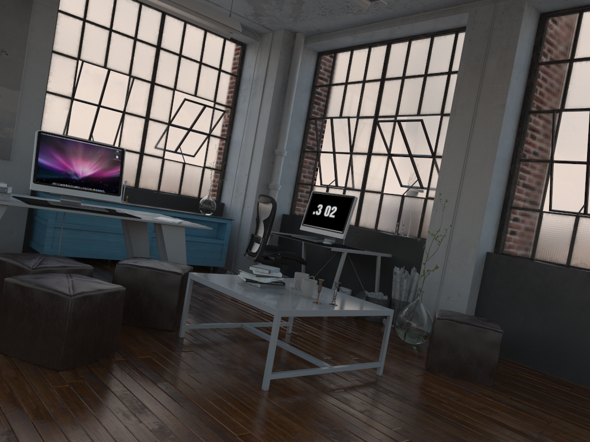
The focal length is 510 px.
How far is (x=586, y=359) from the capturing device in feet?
13.3

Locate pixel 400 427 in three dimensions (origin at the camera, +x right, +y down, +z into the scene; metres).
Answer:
(0.52, 0.96, 2.55)

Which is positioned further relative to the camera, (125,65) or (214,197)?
(214,197)

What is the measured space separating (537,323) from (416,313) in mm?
1037

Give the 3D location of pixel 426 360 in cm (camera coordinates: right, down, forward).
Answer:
(97, 92, 375)

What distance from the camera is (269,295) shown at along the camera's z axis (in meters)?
3.09

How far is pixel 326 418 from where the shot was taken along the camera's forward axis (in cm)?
252

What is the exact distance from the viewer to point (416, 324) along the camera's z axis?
14.1 feet

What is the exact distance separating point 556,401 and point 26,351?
3.32m

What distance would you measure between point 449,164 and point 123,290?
3394 mm

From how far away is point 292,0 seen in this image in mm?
5652

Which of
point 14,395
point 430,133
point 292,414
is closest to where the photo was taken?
point 14,395

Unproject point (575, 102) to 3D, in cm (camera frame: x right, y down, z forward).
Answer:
(245, -116, 446)

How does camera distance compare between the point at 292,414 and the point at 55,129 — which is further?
the point at 55,129

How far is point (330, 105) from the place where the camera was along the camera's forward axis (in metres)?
6.79

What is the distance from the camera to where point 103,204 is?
5.55m

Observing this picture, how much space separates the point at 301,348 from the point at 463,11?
367cm

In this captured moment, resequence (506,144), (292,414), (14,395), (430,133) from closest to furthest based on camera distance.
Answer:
1. (14,395)
2. (292,414)
3. (506,144)
4. (430,133)

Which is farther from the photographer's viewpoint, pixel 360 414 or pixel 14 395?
pixel 360 414

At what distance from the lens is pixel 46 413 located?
6.79 ft

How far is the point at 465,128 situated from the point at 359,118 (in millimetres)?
1759

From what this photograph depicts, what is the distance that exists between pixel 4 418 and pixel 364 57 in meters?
5.68

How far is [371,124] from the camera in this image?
244 inches
